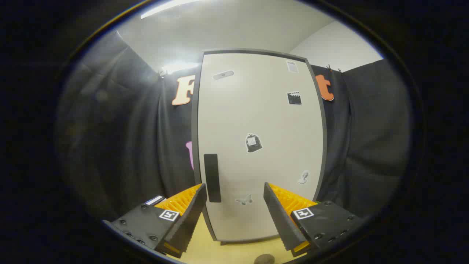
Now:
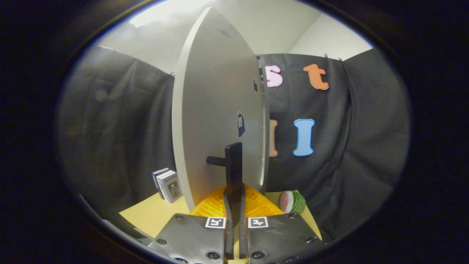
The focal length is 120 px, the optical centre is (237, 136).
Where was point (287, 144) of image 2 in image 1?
hidden
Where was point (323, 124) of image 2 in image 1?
[330, 134]
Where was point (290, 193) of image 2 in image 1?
hidden
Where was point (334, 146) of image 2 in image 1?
[340, 153]
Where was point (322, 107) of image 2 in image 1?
[329, 117]
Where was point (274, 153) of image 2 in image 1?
hidden
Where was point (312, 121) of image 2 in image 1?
hidden
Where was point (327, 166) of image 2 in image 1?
[333, 173]
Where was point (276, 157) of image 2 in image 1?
hidden
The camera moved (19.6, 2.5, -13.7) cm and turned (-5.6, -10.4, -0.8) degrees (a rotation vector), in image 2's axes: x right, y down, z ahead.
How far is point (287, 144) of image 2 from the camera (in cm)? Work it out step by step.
In image 1: hidden, so can't triangulate
Depth by eye ≈ 81.9 cm
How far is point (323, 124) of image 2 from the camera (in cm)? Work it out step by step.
In image 1: (330, 134)
Lens distortion: too large to triangulate
Depth by eye ≈ 70.5 cm
